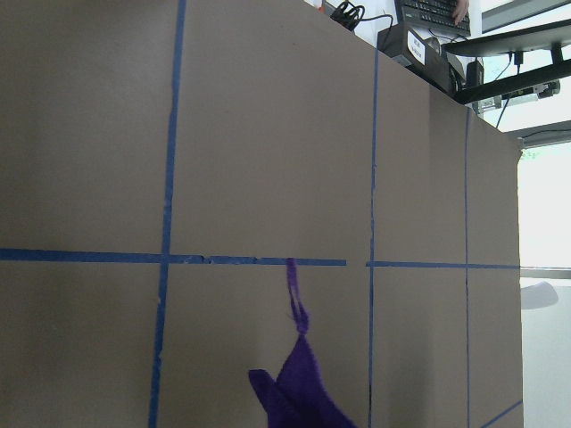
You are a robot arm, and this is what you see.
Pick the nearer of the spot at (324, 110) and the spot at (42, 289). the spot at (42, 289)
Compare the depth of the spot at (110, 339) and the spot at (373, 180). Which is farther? the spot at (373, 180)
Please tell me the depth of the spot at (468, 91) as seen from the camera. about 1126 millimeters
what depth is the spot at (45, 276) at about 369 millimeters
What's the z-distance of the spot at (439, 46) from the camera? about 1073 millimeters
